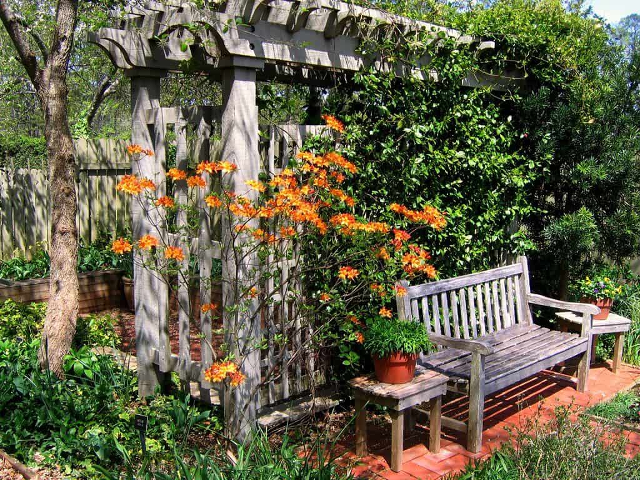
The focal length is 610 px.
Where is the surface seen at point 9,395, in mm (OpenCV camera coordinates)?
(-1841, 925, 3617)

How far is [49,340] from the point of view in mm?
4062

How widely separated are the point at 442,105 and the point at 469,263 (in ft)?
4.52

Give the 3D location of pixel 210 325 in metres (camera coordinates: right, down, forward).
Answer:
(-0.67, 0.52, 3.70)

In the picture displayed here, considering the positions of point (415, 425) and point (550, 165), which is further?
point (550, 165)

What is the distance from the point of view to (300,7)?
3.49 m

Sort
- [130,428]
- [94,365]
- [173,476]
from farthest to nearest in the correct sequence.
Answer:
[94,365], [130,428], [173,476]

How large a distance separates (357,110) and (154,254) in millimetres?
1696

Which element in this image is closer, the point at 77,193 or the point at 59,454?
the point at 59,454

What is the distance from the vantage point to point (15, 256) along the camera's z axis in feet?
25.2

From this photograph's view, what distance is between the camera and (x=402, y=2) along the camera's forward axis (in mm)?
4602

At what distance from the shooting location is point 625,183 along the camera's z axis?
5672 mm

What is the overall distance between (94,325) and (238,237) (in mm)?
2549

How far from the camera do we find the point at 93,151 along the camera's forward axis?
8.34 metres

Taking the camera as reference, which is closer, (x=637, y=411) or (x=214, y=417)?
(x=214, y=417)

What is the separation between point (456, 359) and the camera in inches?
174

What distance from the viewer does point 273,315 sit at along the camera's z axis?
3.96 meters

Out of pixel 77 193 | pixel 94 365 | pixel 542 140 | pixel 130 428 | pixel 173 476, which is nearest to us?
pixel 173 476

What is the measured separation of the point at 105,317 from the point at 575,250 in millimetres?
4669

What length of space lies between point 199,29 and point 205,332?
175 cm

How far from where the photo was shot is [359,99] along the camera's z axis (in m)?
4.25

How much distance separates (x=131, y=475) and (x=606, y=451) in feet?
7.65

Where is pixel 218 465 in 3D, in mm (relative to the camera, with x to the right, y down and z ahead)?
(-530, 1180, 3184)
